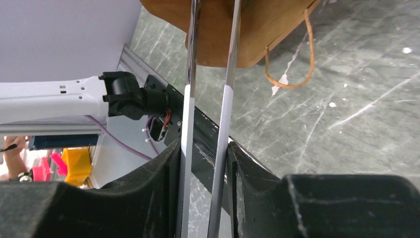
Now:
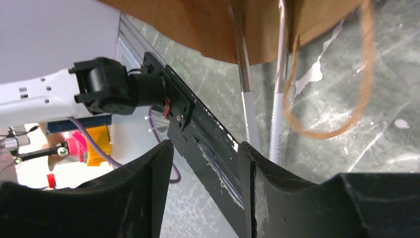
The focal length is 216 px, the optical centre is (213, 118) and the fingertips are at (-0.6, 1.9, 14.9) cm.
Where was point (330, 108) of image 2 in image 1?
[293, 101]
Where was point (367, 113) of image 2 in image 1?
[315, 101]
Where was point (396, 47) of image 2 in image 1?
[325, 63]
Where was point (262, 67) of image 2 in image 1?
[249, 79]
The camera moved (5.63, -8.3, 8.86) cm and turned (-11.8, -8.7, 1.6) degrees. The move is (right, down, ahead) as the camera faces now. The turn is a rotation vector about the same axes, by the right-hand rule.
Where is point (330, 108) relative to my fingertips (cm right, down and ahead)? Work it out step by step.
In image 1: (293, 101)
Lens distortion: small
Corrected for the turn = (293, 101) rotated by (11.8, 8.7, -1.6) degrees = (336, 49)
Shift in y = 49 - 108 = -59 px
Pixels from centre = 49 - 118 = -69 px
Depth = (focal length * move down - pixels from centre * move ahead) / shift = (216 * (-8.3) - (-69) * 8.86) / (-59) = (-1792.8 - (-611.34)) / (-59) = -1181.46 / (-59) = 20.0 cm
Right of the camera = (x - centre x) * depth / focal length = (330 - 213) * 20.0 / 216 = 10.8 cm
Down from the camera = (y - centre y) * depth / focal length = (108 - 118) * 20.0 / 216 = -0.9 cm
Offset = (right, down, depth) - fingertips = (10.8, -0.9, 20.0) - (-0.6, 1.9, 14.9) = (11.4, -2.8, 5.1) cm
Between the fingers? no
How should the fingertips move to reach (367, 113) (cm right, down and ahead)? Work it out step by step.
In image 1: (315, 101)
Lens distortion: small
Corrected for the turn = (315, 101) rotated by (11.8, 8.7, -1.6) degrees = (363, 47)
Shift in y = 47 - 113 = -66 px
Pixels from centre = 47 - 118 = -71 px
Depth = (focal length * move down - pixels from centre * move ahead) / shift = (216 * (-8.3) - (-71) * 8.86) / (-66) = (-1792.8 - (-629.06)) / (-66) = -1163.74 / (-66) = 17.6 cm
Right of the camera ~ 12.7 cm
Down from the camera ~ -0.3 cm
Offset = (right, down, depth) - fingertips = (12.7, -0.3, 17.6) - (-0.6, 1.9, 14.9) = (13.3, -2.2, 2.7) cm
Between the fingers? no
